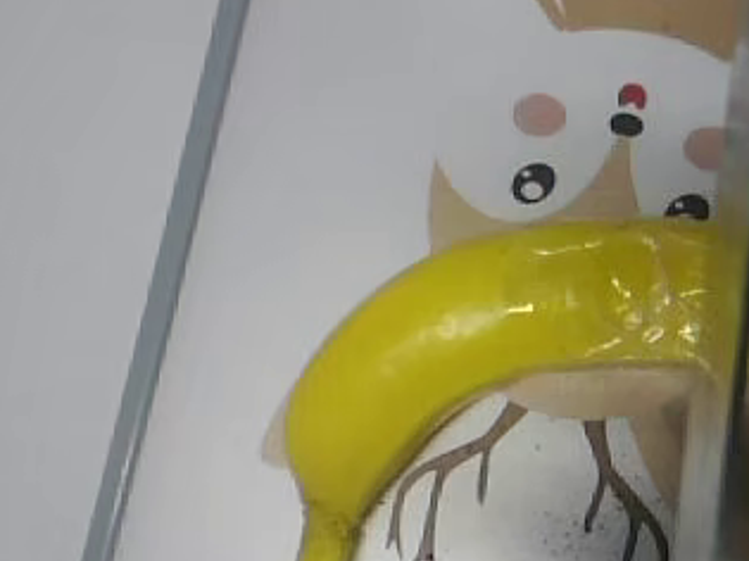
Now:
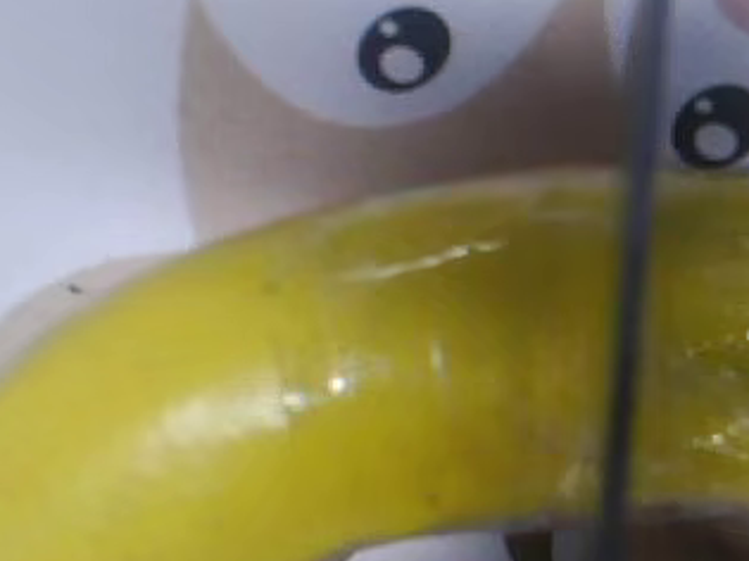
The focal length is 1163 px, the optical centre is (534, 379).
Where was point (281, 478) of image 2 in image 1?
[474, 370]
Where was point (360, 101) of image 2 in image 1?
[512, 209]
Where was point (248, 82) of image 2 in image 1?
[459, 201]
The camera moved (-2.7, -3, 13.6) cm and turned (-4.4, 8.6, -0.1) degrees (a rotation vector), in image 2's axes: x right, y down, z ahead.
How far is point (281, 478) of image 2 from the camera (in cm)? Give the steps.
Match in image 1: (474, 370)
Lens distortion: small
Without the rotation = (474, 370) rotated by (4.4, -8.6, 0.1) degrees = (296, 279)
Parallax in y = 279 − 478 = -199 px
Pixels from centre = 279 − 379 = -100 px
Depth = (focal length × move down − pixels from centre × move ahead) / parallax = (1163 × (-3) − (-100) × 13.6) / (-199) = (-3489 − (-1360)) / (-199) = -2129 / (-199) = 10.7 cm
